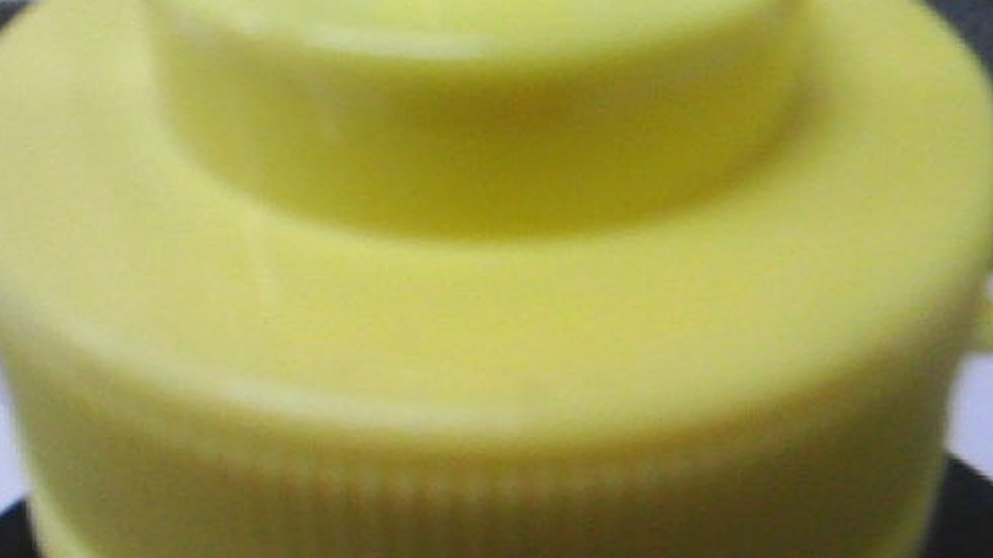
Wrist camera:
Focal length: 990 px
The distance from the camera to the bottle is 2.2 in.
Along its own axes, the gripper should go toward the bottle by 0.1 in left and 1.9 in up.
